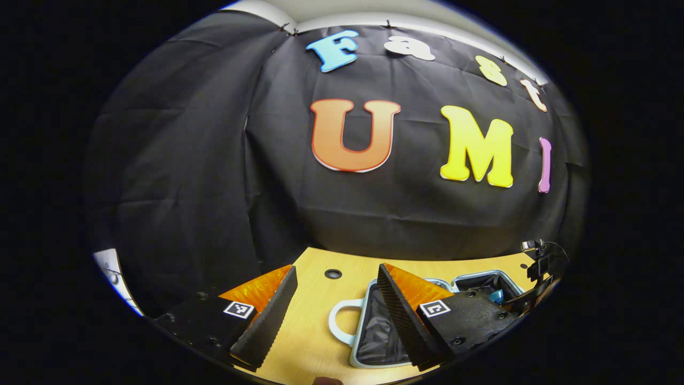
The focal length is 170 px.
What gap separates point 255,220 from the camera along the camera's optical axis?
1.824ft

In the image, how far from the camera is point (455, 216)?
0.457m

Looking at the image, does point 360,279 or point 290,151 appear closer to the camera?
point 360,279

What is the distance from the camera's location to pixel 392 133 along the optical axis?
1.544 ft

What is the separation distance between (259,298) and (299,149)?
20.04 inches

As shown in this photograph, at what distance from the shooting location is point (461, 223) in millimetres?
454

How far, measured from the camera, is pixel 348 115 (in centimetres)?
49.0

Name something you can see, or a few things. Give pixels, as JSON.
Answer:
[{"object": "table", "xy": [315, 331]}, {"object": "case", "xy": [374, 331]}]

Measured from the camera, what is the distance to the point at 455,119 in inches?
16.30

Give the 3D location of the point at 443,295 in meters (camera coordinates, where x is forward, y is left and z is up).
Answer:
(0.075, -0.065, -0.074)

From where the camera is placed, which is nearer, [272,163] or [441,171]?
[441,171]

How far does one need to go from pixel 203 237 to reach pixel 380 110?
2.382 ft

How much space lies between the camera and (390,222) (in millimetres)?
506

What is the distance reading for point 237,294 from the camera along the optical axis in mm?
76

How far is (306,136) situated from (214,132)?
316 mm

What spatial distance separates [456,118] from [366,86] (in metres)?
0.328

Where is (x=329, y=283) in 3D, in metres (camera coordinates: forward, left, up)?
(0.378, 0.030, -0.258)
